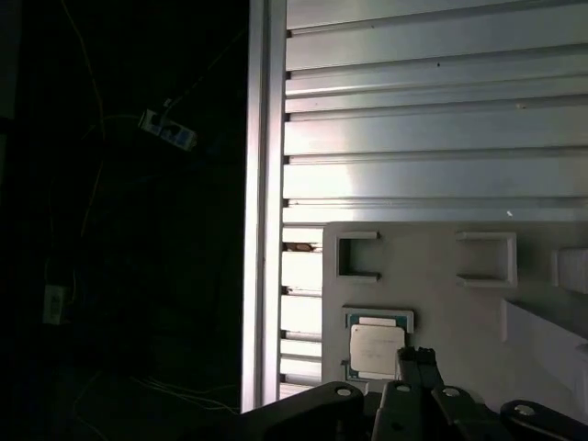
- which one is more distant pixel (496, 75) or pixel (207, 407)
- Pixel (207, 407).
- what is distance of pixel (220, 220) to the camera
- ~121.8 centimetres.
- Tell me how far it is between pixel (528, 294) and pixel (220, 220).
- ~103.5 centimetres.
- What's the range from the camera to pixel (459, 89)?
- ~30.0 centimetres.
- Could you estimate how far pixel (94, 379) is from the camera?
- ~133.1 centimetres.
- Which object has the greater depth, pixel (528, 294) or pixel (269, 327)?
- Pixel (269, 327).
